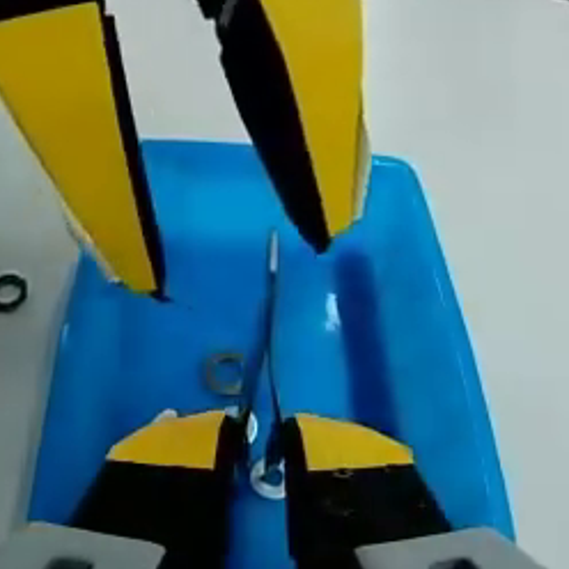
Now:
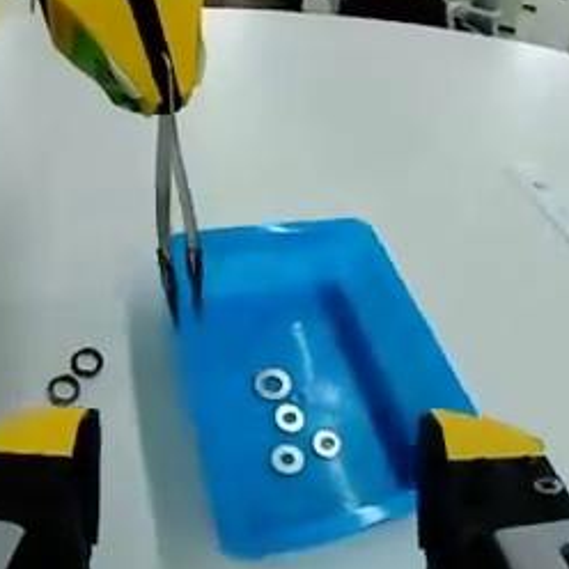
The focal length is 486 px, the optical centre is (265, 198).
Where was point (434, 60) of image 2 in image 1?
[543, 29]
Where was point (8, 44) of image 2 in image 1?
out of view
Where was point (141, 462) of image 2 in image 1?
[25, 436]
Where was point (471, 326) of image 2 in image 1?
[537, 341]
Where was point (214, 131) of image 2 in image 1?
hidden
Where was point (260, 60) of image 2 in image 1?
out of view
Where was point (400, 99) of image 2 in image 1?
[493, 51]
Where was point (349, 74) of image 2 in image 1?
[438, 17]
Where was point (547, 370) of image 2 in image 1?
out of view
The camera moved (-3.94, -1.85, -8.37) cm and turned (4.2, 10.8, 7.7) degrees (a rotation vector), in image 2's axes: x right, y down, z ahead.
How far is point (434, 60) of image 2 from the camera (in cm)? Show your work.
Match in image 1: (543, 29)
Lens distortion: too large to triangulate
Depth by eye ≈ 69.7 cm
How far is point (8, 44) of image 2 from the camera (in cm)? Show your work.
Match in image 1: out of view, so can't triangulate
Depth by eye ≈ 55.5 cm
